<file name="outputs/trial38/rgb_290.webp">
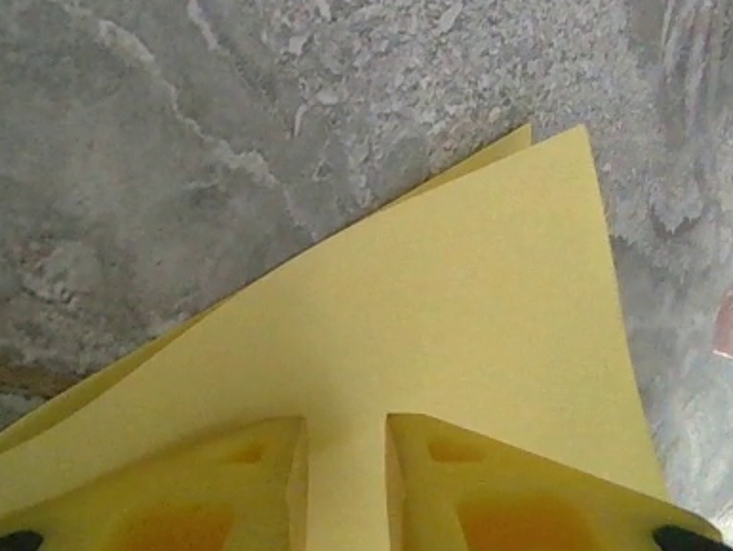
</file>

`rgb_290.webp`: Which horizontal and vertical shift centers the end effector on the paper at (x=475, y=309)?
Slide 0.021 meters to the right and 0.001 meters up.

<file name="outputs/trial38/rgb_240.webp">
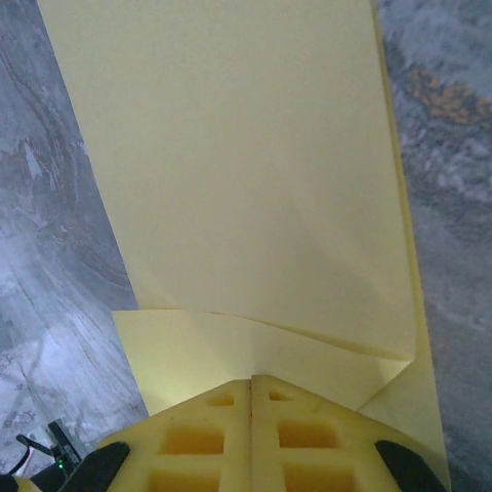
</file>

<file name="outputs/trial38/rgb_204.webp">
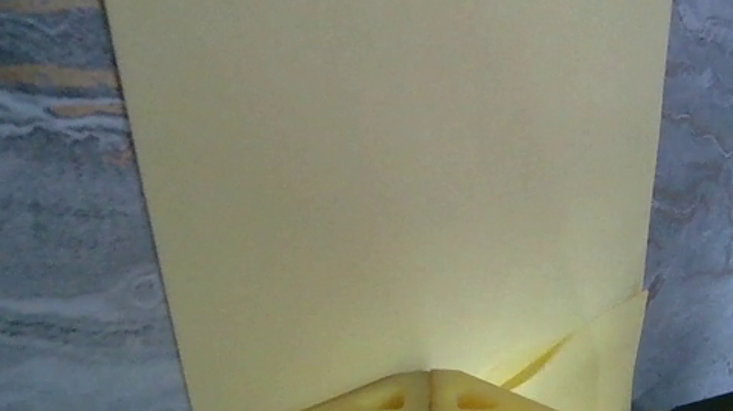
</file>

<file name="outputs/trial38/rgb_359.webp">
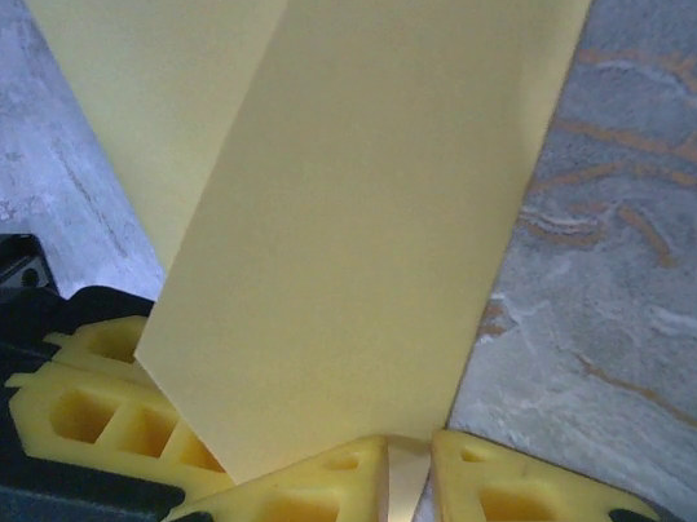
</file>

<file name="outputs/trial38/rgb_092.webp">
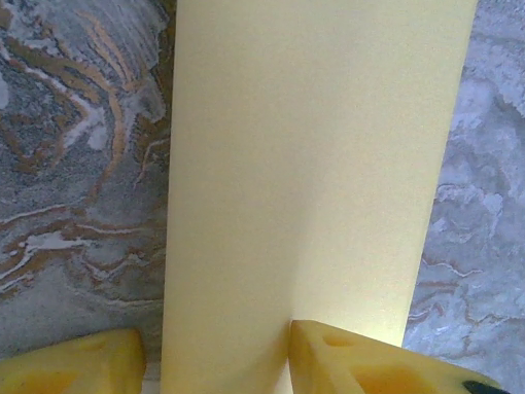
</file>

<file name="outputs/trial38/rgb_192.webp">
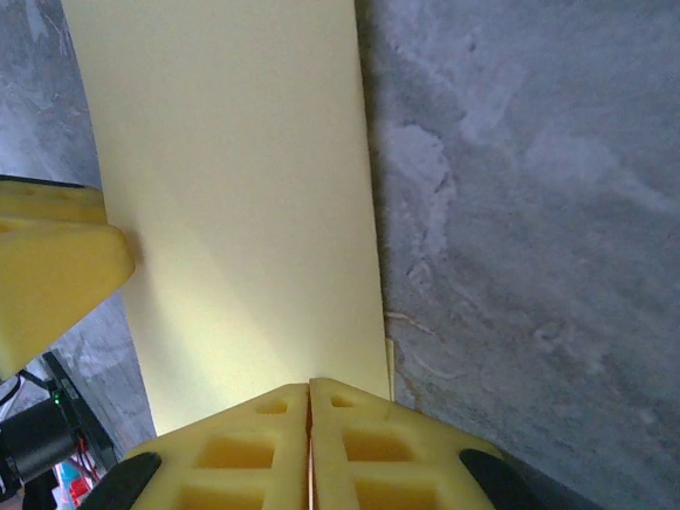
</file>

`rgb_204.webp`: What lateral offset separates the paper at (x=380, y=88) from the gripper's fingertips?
Should be 0.006 meters to the left.

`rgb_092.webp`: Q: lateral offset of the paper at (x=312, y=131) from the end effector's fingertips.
0.022 meters to the right, approximately.

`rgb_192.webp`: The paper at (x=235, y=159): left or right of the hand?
My answer: left.

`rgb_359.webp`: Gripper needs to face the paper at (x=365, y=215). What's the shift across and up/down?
I'd say 0.007 meters to the left and 0.046 meters up.

